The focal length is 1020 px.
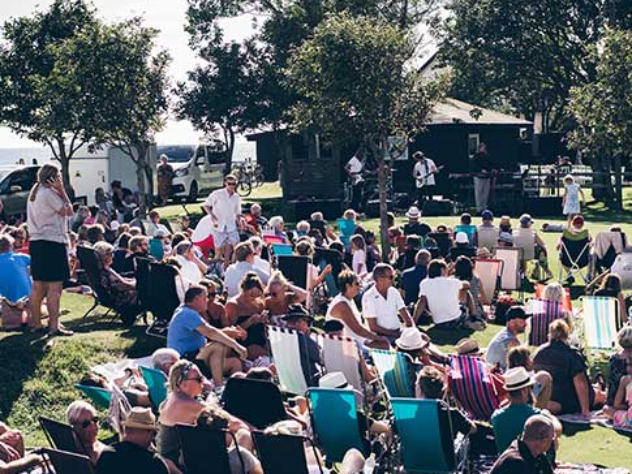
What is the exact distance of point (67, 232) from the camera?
10960 millimetres

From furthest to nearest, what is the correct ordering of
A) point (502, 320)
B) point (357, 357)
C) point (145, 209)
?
point (145, 209)
point (502, 320)
point (357, 357)

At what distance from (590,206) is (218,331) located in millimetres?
23276

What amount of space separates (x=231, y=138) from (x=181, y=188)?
9.03ft

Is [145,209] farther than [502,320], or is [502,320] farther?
[145,209]

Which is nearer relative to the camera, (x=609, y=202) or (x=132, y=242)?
(x=132, y=242)

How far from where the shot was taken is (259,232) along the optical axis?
17.4 metres

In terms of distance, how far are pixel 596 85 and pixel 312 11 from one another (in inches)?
546

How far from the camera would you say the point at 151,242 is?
15.9 m

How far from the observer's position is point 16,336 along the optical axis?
11.3 m

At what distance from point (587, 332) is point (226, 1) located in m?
24.8

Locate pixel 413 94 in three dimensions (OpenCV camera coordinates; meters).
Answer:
(1.89, -2.77, 19.75)

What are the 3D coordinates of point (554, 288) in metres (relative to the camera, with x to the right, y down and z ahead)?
(2.61, 0.56, 11.20)

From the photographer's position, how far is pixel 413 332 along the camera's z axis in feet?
32.6

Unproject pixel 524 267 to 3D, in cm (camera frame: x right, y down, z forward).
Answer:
(337, 49, 1650)

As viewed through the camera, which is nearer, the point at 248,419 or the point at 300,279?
the point at 248,419

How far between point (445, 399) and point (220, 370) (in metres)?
2.23

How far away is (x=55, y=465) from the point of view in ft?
22.3

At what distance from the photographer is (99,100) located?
24506 mm

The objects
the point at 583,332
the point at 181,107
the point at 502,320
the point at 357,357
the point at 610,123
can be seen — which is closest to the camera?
the point at 357,357

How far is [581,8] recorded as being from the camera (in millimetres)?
36710

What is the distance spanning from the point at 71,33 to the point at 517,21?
15.8 metres

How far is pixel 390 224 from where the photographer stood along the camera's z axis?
77.0 feet
